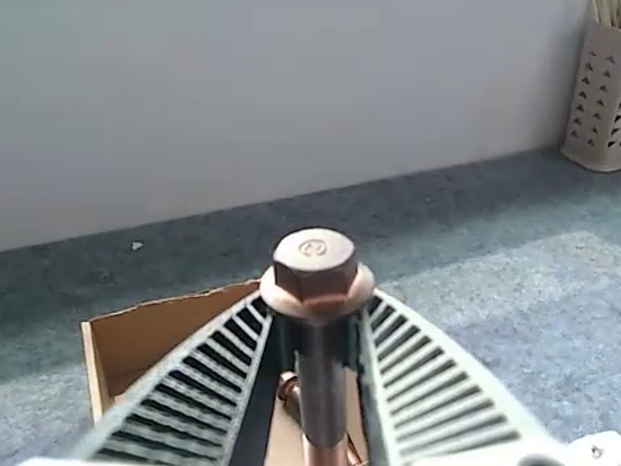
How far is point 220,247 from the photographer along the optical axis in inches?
20.35

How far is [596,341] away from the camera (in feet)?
1.394

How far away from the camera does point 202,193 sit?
552 mm

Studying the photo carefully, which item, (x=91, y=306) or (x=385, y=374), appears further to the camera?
(x=91, y=306)

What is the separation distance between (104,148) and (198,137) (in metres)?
0.077

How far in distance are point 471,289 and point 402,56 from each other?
236 mm

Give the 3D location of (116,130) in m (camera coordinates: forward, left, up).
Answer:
(0.492, 0.158, 0.084)

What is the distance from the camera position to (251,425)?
0.325 feet

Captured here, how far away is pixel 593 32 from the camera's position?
616 millimetres

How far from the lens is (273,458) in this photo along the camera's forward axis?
33.9 centimetres

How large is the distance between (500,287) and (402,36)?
25.0cm

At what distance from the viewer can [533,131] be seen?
26.86 inches

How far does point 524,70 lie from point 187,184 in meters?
0.378

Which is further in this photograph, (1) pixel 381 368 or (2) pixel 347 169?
(2) pixel 347 169

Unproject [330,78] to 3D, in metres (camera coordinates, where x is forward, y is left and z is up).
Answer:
(0.544, -0.018, 0.143)

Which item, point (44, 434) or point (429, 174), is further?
point (429, 174)

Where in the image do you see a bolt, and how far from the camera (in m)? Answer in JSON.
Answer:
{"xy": [313, 266], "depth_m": 0.115}

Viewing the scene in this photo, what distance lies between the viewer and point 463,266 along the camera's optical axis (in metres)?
0.500
